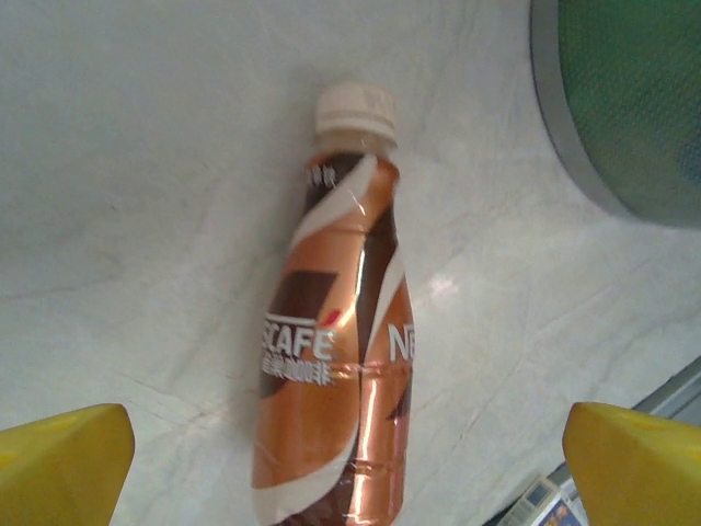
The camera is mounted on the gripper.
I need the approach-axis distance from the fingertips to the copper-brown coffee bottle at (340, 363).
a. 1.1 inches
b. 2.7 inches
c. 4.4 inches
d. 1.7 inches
d. 1.7 inches
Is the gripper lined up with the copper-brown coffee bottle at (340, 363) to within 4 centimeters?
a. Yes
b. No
a. Yes
